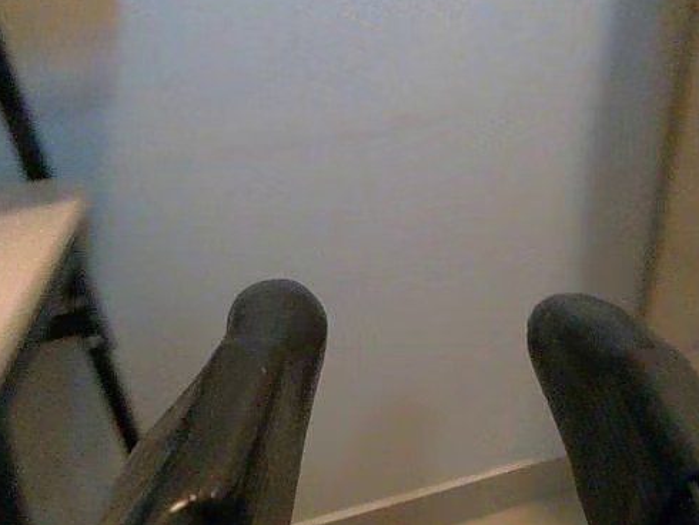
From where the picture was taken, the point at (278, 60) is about 0.621 m away.
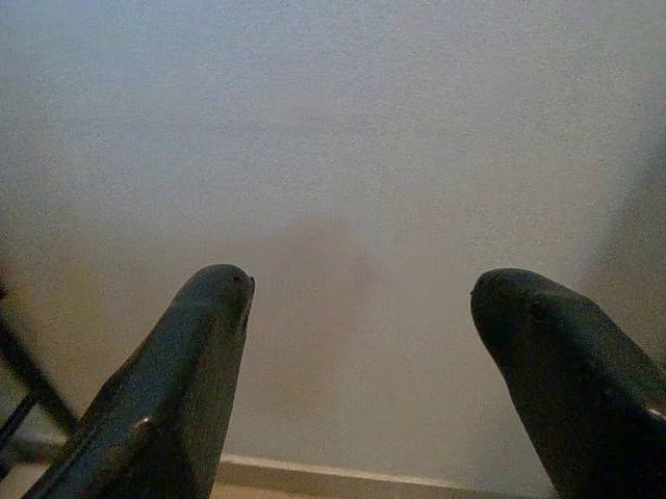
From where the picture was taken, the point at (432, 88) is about 0.305 m away.
